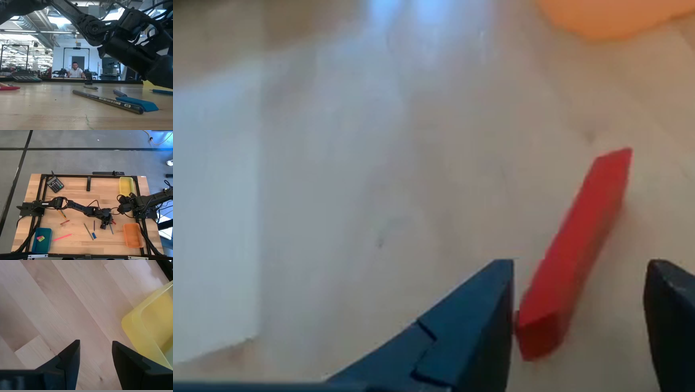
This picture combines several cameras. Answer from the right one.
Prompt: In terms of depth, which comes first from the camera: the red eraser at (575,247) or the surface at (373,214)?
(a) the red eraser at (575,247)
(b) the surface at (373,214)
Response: a

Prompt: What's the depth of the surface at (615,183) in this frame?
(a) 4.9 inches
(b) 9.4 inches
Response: a

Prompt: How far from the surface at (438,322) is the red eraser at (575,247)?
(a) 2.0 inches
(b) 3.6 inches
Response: a

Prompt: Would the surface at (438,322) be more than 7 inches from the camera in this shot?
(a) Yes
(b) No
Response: b

